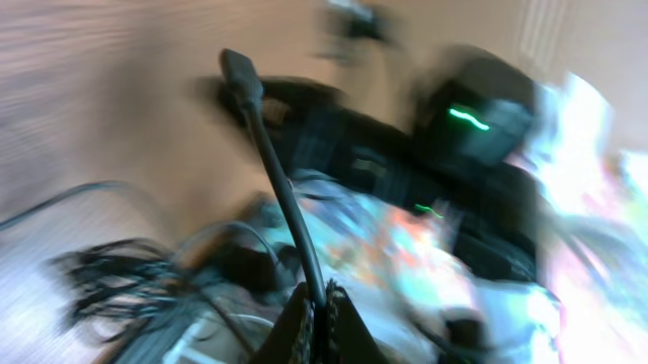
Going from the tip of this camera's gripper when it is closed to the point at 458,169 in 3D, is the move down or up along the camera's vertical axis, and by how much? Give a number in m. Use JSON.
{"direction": "up", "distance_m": 0.043}

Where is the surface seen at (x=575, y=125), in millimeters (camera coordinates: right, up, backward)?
(539, 123, -701)

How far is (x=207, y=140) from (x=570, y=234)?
2.976 feet

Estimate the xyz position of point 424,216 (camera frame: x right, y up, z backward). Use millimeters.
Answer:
(74, -25, -246)

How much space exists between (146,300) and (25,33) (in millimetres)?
309

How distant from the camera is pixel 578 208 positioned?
0.796 m

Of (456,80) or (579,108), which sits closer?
(456,80)

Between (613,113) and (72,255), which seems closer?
(72,255)

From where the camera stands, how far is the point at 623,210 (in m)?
0.751

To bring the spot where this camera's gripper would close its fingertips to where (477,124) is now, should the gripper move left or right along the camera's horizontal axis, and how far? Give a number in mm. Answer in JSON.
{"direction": "right", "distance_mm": 93}

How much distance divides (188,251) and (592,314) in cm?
110.2

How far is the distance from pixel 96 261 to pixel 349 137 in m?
0.314

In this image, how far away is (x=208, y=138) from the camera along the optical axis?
0.466 metres

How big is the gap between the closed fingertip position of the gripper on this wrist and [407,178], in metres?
0.162

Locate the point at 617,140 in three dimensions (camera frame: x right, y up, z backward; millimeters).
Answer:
(611, 90, -680)

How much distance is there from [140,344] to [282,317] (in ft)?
1.454

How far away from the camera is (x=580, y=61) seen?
637mm

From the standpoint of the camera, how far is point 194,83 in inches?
16.78

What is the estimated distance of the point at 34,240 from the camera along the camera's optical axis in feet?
0.993

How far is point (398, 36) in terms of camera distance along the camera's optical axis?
769 millimetres

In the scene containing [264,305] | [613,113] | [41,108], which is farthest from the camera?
[613,113]

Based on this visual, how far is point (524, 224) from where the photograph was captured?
8.93 inches

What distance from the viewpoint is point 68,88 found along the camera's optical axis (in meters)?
0.302

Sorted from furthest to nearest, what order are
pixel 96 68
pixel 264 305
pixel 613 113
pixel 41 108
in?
pixel 613 113
pixel 264 305
pixel 96 68
pixel 41 108

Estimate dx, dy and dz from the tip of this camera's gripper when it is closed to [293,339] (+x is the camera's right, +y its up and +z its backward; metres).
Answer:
(-0.005, 0.004, 0.032)

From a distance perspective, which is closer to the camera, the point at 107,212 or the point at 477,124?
the point at 477,124
